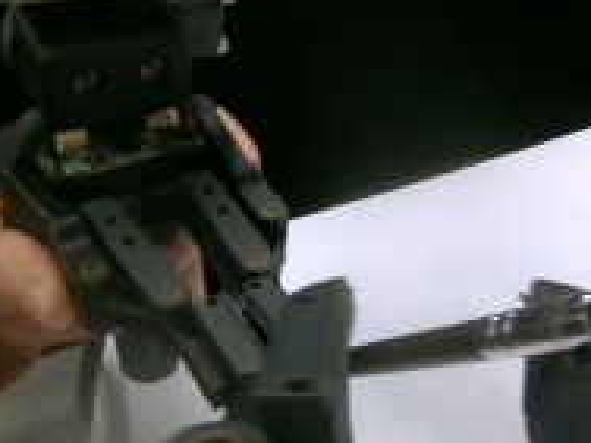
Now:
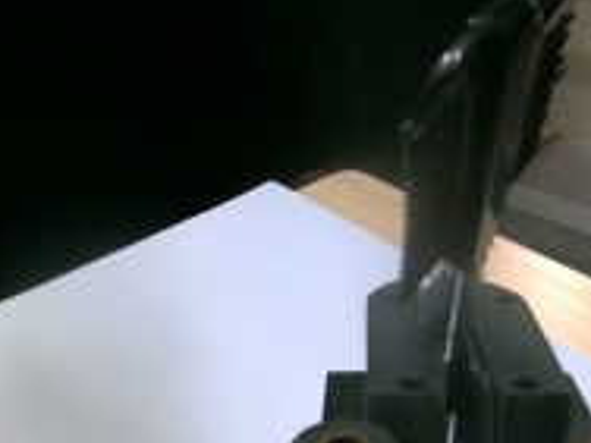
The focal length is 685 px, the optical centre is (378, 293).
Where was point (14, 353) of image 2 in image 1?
[391, 247]
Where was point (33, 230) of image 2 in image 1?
[380, 153]
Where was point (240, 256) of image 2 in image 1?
out of view
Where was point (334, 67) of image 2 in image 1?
out of view
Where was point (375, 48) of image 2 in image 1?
out of view
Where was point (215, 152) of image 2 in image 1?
[577, 89]
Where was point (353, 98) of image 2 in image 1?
out of view
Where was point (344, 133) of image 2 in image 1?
out of view
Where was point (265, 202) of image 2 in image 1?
out of view
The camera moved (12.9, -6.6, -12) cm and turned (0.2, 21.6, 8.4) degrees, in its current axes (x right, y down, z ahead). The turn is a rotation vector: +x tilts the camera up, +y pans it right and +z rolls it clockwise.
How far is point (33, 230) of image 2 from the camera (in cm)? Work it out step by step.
In image 1: (380, 153)
Lens distortion: small
Corrected for the turn = (380, 153) rotated by (-0.2, -21.6, -8.4) degrees = (87, 166)
Parallax in y = 166 - 230 = -64 px
Pixels from centre = 166 - 293 = -127 px
Depth = (focal length * move down - pixels from centre * move ahead) / parallax = (685 * (-6.6) - (-127) * (-12)) / (-64) = (-4521 - 1524) / (-64) = -6045 / (-64) = 94.5 cm
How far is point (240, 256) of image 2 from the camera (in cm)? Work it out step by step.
In image 1: out of view, so can't triangulate
Depth by eye ≈ 62.8 cm
